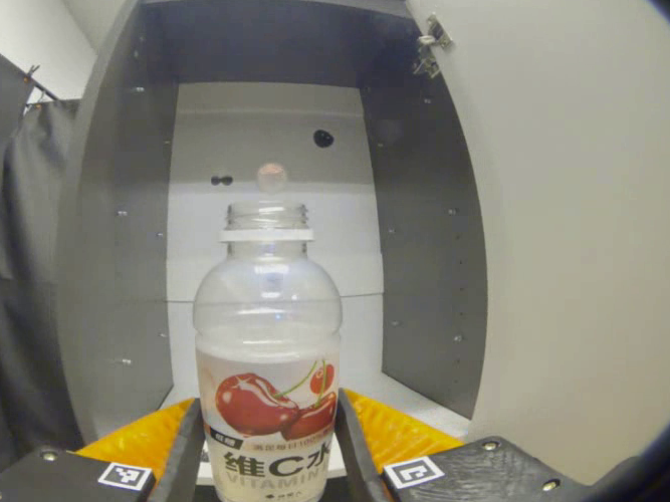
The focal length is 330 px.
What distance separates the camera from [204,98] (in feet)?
1.308

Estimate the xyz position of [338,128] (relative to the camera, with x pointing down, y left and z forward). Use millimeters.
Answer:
(-212, -12, 462)

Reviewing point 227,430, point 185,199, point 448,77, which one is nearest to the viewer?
point 227,430

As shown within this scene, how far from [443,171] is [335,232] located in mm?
185

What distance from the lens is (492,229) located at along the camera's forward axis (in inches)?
9.78

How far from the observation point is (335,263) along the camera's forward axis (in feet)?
1.441

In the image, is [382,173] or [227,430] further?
[382,173]

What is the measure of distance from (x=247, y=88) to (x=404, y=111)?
0.243m

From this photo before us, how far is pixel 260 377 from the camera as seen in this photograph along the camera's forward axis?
103 mm

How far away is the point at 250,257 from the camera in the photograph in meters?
0.114

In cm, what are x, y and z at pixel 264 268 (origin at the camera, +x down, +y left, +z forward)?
(0.7, 2.5, 11.3)

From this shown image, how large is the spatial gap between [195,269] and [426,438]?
0.355 metres

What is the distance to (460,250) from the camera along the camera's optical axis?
0.298 m

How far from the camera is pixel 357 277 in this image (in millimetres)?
449

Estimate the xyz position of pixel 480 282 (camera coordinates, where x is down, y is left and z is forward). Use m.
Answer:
(0.033, -0.134, 0.271)

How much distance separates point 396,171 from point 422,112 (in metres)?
0.099

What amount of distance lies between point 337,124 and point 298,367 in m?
0.444

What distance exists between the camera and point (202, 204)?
38.7 cm

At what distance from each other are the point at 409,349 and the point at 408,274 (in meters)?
0.108

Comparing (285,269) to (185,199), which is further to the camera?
(185,199)

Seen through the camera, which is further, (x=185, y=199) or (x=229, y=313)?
(x=185, y=199)

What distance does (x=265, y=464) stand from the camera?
102 millimetres

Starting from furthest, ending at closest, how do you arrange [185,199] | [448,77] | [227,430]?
[185,199] → [448,77] → [227,430]
